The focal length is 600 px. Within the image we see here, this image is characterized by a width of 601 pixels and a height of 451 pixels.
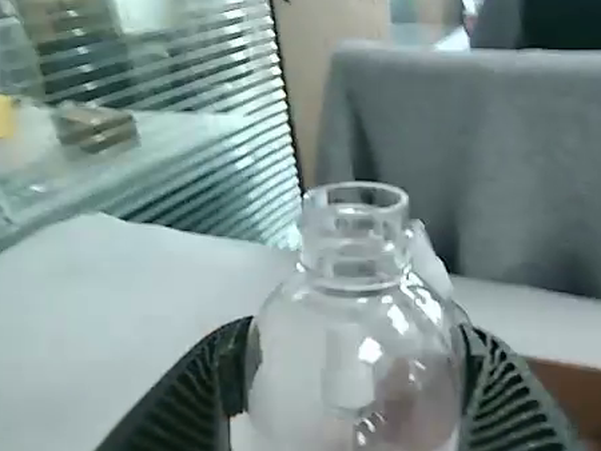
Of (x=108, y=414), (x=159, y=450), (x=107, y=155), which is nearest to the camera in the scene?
(x=159, y=450)

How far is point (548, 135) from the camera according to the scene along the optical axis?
19.62 inches

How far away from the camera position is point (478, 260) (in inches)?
22.98

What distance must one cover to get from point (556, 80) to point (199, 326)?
0.373 meters

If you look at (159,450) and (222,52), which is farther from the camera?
(222,52)

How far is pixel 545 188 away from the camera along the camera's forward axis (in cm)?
51.9

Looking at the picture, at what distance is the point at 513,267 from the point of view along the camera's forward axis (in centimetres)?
56.6

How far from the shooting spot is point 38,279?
0.688 m

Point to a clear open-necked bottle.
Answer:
(357, 383)

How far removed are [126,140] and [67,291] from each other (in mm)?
501

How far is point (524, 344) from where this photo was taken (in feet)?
1.555

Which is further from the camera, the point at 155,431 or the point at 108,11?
the point at 108,11

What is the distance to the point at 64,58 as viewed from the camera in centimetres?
100.7

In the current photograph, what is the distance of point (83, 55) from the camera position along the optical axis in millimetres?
1037

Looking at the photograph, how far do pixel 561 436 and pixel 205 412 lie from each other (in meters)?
0.057

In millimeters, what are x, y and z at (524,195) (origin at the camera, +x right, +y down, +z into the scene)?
(202, -27, 532)

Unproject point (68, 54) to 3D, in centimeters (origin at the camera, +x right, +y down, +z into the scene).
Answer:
(-36.7, -27.3, 101.4)

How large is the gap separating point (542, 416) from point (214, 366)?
0.058 m
